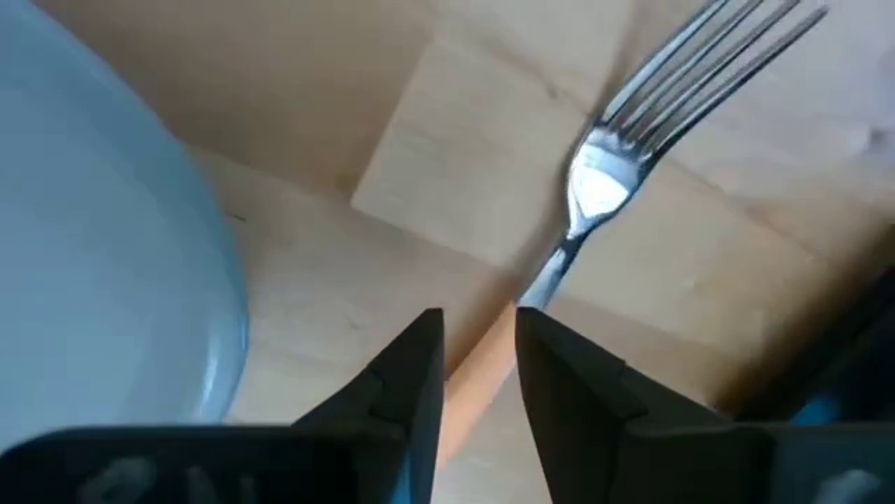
Estimate the gripper-frame move that brings the fingertips to the fork located at x=657, y=104.

right: 46 mm, up: 50 mm and forward: 31 mm

